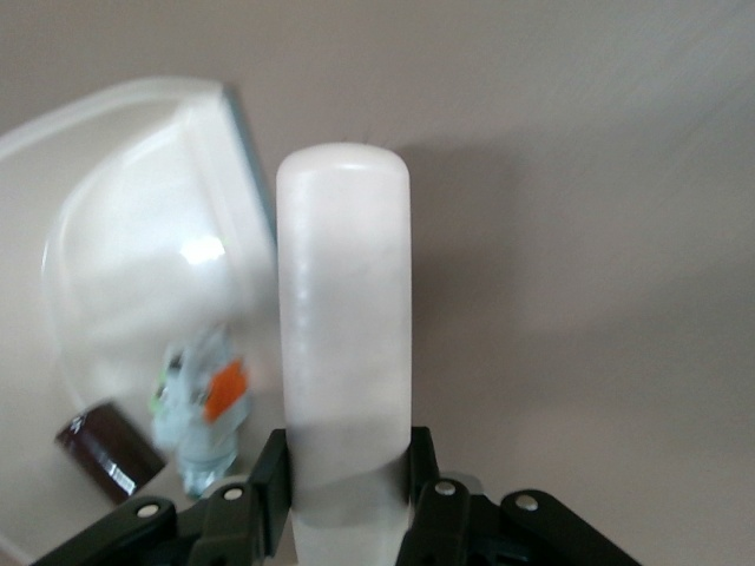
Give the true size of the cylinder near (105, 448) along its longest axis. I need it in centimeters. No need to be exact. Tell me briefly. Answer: Roughly 5 centimeters at its longest.
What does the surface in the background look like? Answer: It is a plain, smooth, greyish-beige surface with soft shadows on it.
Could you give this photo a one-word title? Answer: Grasp
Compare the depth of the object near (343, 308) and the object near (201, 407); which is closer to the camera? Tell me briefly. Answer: Closer: the object near (343, 308)
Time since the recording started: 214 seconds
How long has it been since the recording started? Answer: It has been 214 seconds since the recording started.
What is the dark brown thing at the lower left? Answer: A shiny, dark brown cylindrical object
